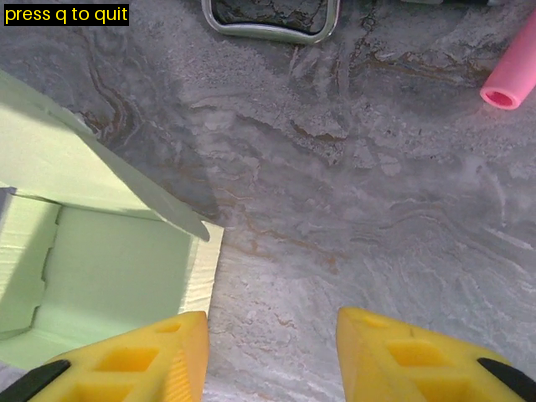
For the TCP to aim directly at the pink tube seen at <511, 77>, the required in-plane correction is 133 millimeters to the right and 58 millimeters up.
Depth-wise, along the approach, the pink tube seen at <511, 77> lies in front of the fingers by 121 millimeters.
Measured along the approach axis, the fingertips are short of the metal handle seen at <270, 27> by 195 millimeters.
